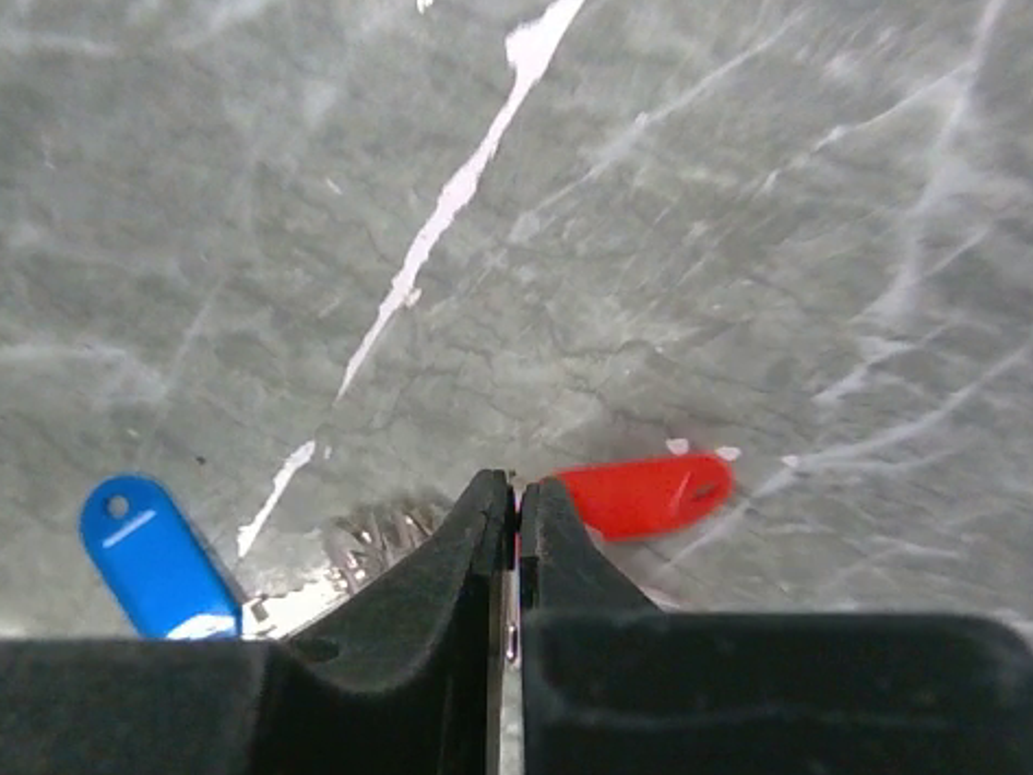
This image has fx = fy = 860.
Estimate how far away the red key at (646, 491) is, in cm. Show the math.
Real span ≈ 1.6 cm
Edge pixels: (643, 461), (652, 535)
Apparent span = √((652 − 643)² + (535 − 461)²) = 75 px
Distance from the camera = focal length × real span / apparent span = 860 × 1.6 / 75 = 18.3 cm
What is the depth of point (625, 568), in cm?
18.6
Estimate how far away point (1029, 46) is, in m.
0.177
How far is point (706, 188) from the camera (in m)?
0.183
